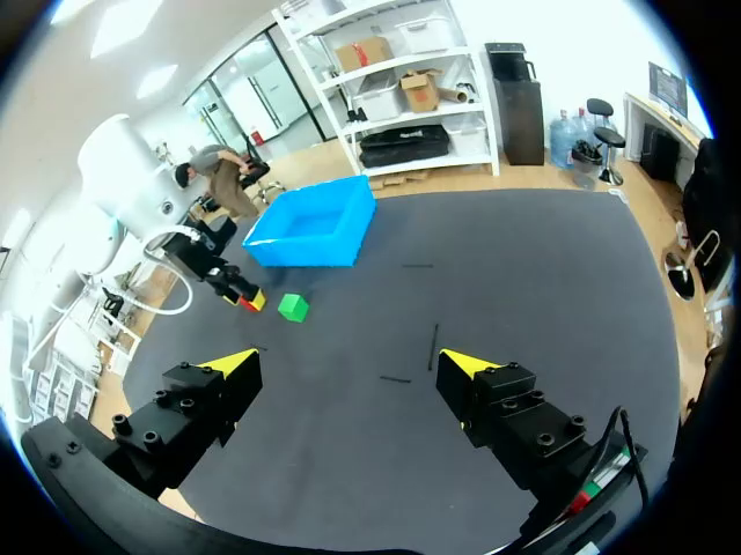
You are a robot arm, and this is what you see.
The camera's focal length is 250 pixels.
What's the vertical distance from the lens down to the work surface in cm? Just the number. 26.5
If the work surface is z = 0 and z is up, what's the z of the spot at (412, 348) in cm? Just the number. 0.0
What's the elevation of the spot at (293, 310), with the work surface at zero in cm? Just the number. 2.4
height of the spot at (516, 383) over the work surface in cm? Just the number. 17.8
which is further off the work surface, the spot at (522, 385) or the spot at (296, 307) spot at (522, 385)
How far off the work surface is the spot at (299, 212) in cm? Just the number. 1.9
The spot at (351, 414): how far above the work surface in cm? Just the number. 0.0
